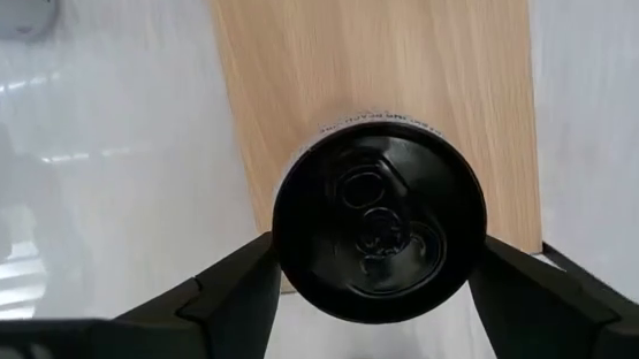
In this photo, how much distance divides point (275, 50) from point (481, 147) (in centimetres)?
14.8

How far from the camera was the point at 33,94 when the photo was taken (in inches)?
11.82

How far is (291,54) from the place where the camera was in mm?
236

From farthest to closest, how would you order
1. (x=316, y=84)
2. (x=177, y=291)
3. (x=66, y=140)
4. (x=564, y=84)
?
(x=66, y=140), (x=564, y=84), (x=316, y=84), (x=177, y=291)

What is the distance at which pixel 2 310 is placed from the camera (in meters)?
0.336

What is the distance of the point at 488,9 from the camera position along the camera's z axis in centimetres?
22.2

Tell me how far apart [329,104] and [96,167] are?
201 millimetres

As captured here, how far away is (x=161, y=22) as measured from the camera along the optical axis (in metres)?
0.283

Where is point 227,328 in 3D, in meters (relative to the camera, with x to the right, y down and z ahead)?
(-0.017, 0.027, 0.068)

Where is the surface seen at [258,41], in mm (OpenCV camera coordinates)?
(-38, -86, 236)

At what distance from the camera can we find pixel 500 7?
0.221m

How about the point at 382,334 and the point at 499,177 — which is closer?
the point at 499,177

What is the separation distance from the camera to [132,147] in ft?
0.995

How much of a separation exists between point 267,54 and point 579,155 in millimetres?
250

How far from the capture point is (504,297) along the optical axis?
0.263 feet

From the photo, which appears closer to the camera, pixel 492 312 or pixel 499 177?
pixel 492 312

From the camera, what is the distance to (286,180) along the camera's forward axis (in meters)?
0.091

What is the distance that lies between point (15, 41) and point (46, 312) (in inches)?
8.77

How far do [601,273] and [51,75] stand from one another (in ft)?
1.549

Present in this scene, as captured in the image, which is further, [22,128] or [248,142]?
[22,128]

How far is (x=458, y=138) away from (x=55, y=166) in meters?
0.311

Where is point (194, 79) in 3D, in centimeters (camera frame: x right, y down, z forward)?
(-9.5, -7.6, 29.0)

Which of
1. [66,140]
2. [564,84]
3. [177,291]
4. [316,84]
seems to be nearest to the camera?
[177,291]
